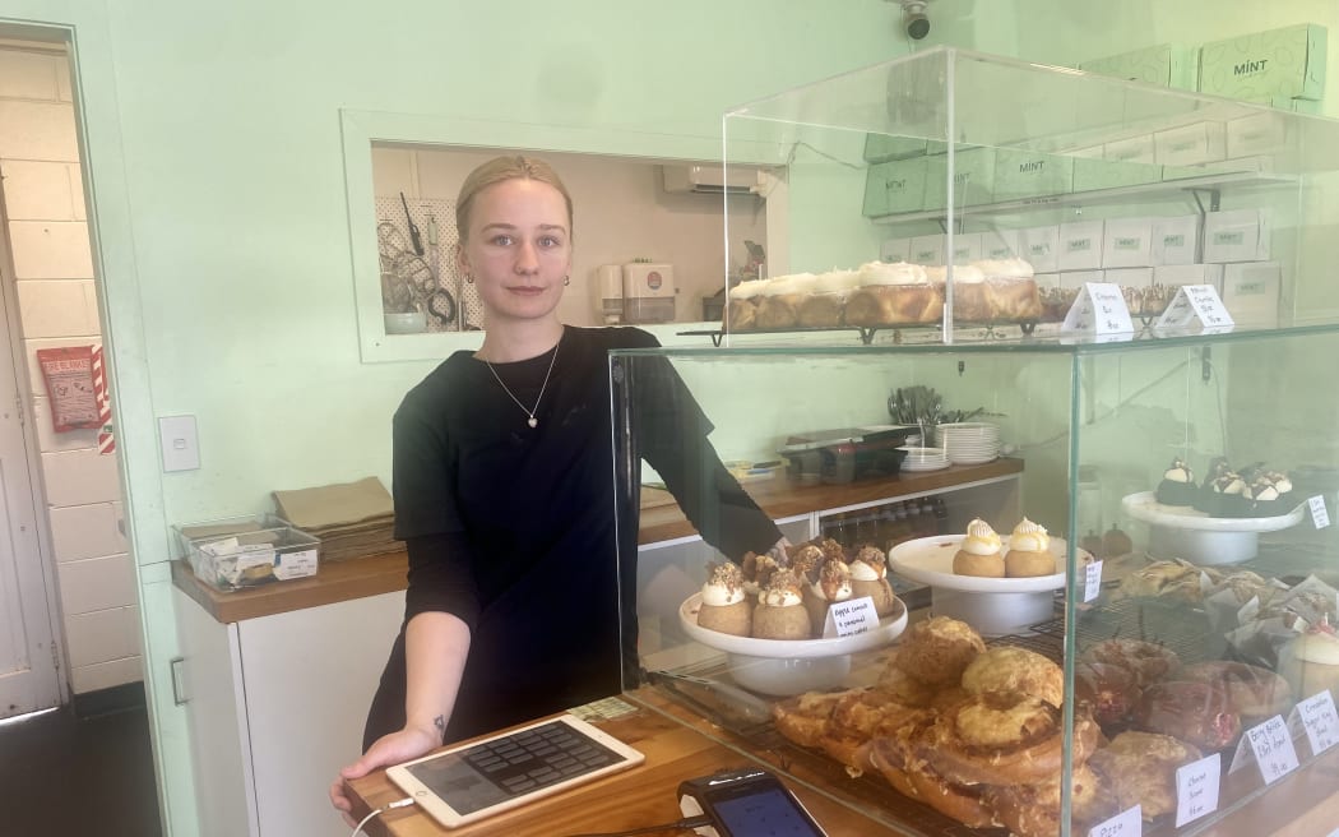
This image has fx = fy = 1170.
<question>Guess the length of the white cake stand at column 788, row 652. (Unit: metres) A rough figure will do. Reply in plain English.</question>
<answer>I'd say 0.2 m.</answer>
<question>With the gripper opened to 0.2 m, will the silver necklace fit between the fingers?</question>
<answer>yep</answer>
